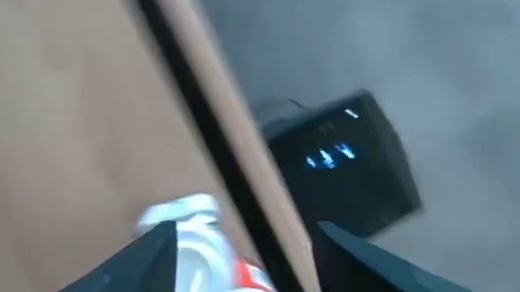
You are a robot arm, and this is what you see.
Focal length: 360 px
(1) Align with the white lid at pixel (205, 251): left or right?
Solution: Left, no doubt.
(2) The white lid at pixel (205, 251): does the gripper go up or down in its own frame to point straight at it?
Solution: Move down.
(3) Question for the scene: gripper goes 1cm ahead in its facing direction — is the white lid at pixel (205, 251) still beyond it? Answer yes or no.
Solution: yes
